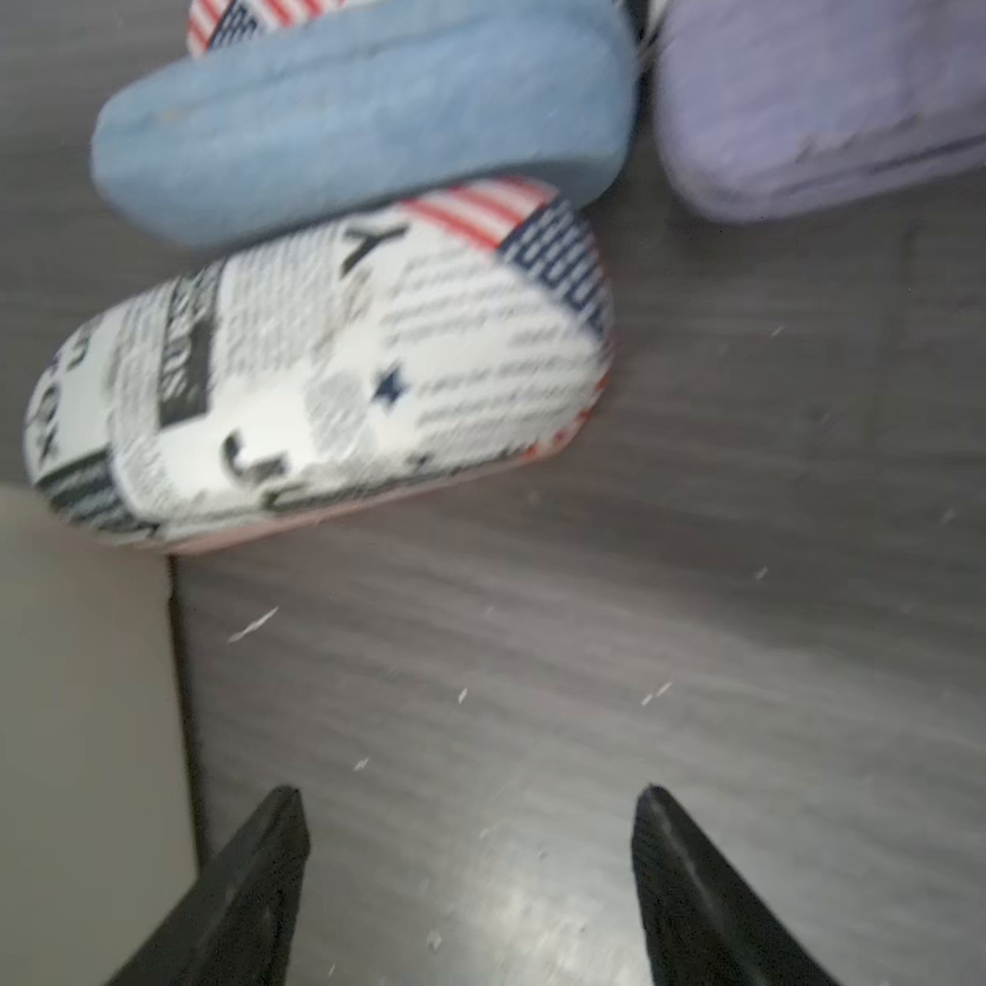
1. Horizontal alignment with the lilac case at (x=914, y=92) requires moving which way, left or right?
Easy: right.
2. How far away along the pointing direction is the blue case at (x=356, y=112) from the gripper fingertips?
About 9.5 centimeters along the axis.
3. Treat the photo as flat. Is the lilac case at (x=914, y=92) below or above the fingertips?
In the photo, the lilac case at (x=914, y=92) is above the fingertips.
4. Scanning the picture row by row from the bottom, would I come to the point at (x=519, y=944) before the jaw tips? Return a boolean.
True.
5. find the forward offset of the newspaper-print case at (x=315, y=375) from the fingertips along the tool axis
Around 5.5 centimeters to go.
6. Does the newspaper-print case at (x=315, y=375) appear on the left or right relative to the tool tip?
Hmm, left.
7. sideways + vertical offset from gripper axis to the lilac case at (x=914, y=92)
It's 8.9 centimeters right and 10.7 centimeters up in the gripper's frame.
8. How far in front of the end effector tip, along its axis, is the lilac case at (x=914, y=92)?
7.4 centimeters along the approach axis.
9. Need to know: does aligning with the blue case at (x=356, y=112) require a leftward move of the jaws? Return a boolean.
True
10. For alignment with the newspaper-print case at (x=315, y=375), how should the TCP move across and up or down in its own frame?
You'd move 3.6 centimeters left and 5.7 centimeters up.
